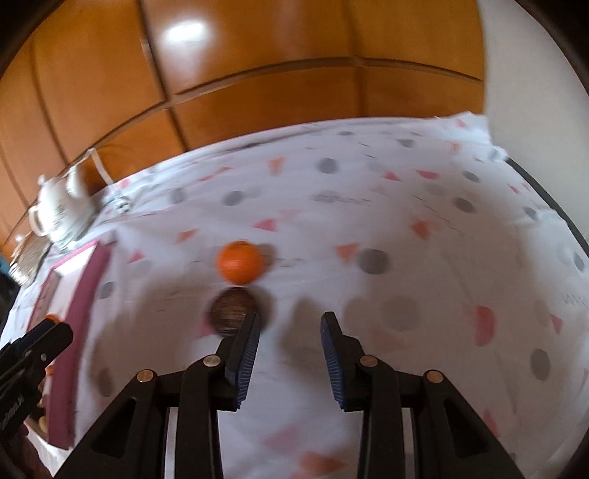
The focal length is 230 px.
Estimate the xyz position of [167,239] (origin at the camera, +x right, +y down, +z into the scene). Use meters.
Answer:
(-0.154, -0.022, 0.258)

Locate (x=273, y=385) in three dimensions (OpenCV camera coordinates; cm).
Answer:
(-1.0, 8.4, 13.2)

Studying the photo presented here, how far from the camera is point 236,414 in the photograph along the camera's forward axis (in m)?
0.12

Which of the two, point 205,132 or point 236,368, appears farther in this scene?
point 205,132

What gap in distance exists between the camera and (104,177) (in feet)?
1.00

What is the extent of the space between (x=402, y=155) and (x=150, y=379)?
37.0cm

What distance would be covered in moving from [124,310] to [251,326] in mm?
180

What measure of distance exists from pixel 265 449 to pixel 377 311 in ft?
0.41

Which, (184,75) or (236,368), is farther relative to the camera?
(184,75)

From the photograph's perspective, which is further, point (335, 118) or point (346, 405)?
point (335, 118)

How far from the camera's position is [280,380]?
5.28 inches

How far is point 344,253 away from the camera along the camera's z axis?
0.20 m

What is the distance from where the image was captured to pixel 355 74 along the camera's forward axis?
0.32 m

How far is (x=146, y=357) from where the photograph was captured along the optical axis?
15.3 cm

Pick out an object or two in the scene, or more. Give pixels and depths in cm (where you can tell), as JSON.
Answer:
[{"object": "white teapot", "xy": [61, 210]}, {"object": "dark brown fruit", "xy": [230, 311], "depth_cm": 15.4}]

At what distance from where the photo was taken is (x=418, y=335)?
0.14 metres

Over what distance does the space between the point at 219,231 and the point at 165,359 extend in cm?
15.2

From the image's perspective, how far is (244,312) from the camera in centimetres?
15.4
